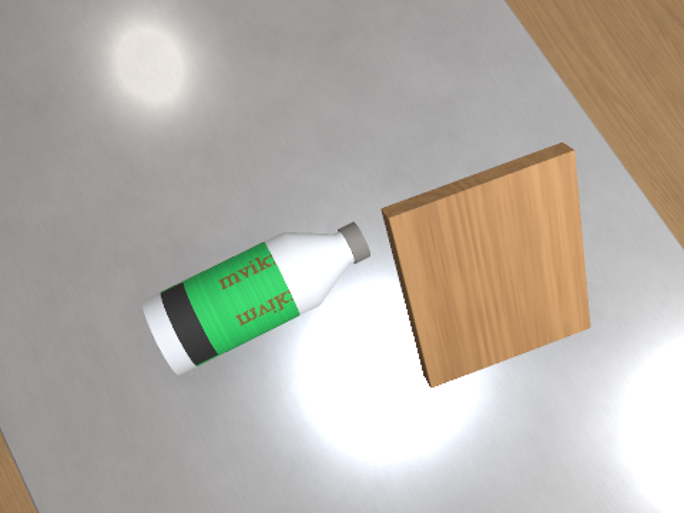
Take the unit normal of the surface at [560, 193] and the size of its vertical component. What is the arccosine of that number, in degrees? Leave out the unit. 44
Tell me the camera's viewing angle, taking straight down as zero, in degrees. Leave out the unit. 13
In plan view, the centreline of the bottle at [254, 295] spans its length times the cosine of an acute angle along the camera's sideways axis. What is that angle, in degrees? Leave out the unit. 27
